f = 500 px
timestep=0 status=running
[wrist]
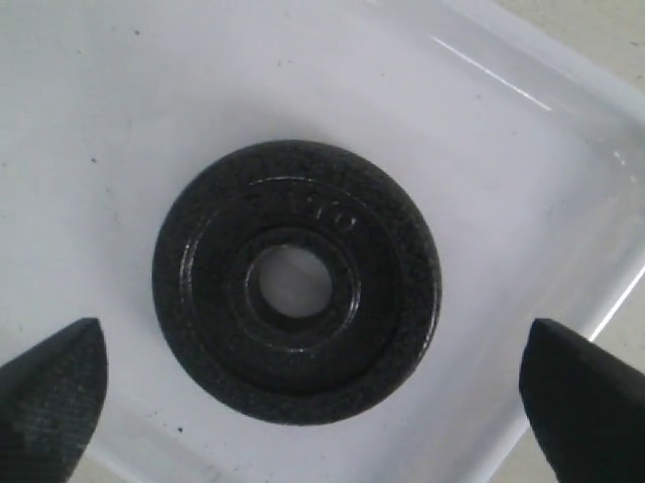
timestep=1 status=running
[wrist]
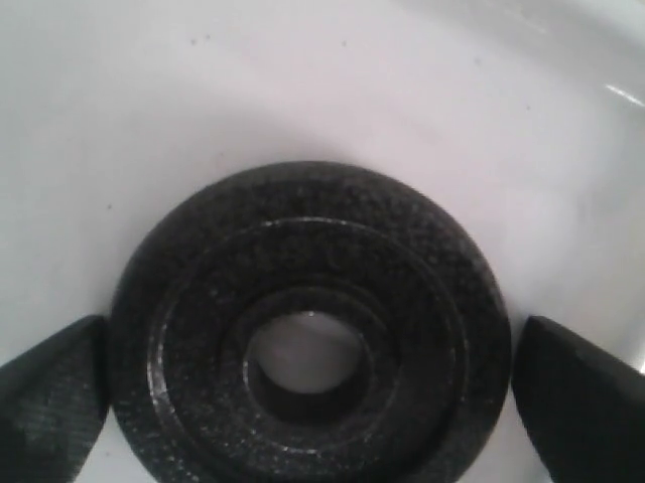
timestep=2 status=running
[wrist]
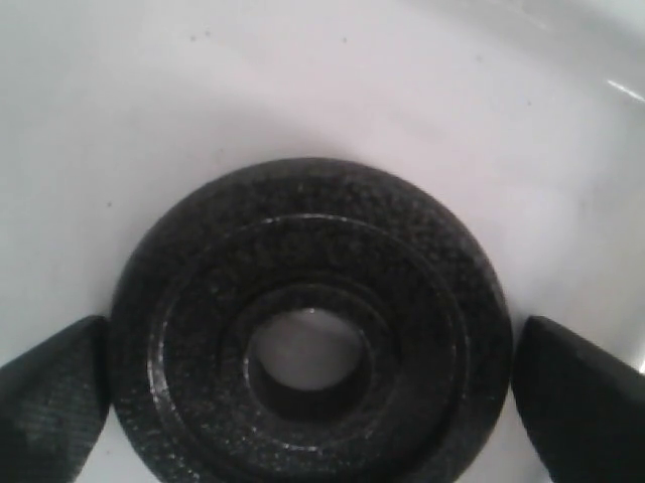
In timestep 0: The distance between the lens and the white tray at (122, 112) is 175 millimeters.
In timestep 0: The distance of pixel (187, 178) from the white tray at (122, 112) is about 33 millimeters.
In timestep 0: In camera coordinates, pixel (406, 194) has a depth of 153 millimeters.
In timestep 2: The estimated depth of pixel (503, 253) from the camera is 115 millimeters.
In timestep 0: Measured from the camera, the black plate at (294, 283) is 170 millimeters away.
